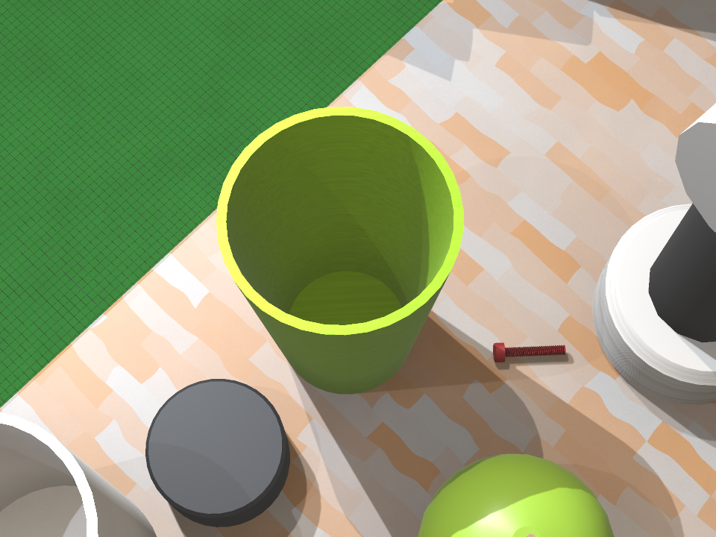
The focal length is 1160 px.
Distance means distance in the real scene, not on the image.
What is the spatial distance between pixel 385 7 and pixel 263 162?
108.4cm

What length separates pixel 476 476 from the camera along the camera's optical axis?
38.5 cm

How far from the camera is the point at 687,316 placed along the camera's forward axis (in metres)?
0.402

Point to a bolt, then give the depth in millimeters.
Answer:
[524, 351], 448 millimeters

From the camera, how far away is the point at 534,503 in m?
0.373

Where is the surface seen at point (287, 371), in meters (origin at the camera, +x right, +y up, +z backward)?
(-0.027, -0.040, -0.451)

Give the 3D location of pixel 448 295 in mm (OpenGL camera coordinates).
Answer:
(36, -11, -461)

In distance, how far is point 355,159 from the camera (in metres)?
0.385

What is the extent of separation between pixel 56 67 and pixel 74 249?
0.237 m

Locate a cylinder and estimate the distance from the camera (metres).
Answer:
(218,453), 0.414 metres

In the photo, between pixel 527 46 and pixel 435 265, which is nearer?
pixel 435 265

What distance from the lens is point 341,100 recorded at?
19.37 inches

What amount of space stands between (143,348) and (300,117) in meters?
0.139

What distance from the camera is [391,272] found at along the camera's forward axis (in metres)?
0.446

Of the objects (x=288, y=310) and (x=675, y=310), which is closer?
(x=675, y=310)

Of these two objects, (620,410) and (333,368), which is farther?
(620,410)

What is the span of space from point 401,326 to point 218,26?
1113 mm

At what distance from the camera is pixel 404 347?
39.8 cm

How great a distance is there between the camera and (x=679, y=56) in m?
0.498
